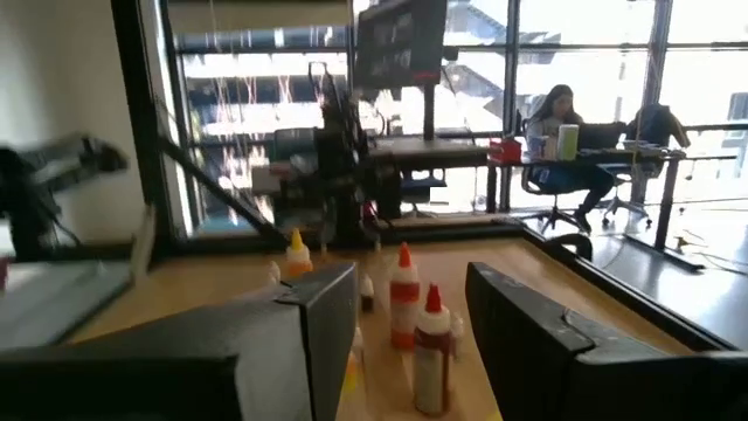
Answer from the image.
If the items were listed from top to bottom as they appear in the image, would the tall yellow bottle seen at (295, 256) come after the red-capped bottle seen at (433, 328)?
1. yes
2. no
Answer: 2
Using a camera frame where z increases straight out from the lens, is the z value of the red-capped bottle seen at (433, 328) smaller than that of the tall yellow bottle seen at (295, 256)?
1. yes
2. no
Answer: 1
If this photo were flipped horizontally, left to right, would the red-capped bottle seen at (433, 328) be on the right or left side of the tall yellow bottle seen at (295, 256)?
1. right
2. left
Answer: 2
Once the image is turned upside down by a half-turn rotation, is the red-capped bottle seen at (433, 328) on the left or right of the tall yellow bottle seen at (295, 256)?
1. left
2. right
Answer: 1
